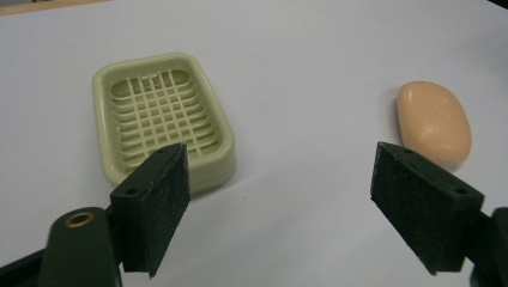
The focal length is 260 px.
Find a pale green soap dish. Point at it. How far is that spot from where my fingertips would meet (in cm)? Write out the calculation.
Where the fingertips would meet: pixel (276, 160), depth ≈ 11.4 cm
Pale green soap dish: pixel (161, 120), depth ≈ 20.5 cm
Forward = object depth - fingertip depth = 20.5 - 11.4 = 9.1 cm
Right of the fingertips ≈ -8.3 cm
Down from the fingertips ≈ -2.6 cm
Distance = √(forward² + right² + down²) = √(9.1² + (-8.3)² + (-2.6)²) = 12.6 cm
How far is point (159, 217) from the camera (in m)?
0.074
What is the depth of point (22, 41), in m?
0.274
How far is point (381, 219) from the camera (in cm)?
18.2
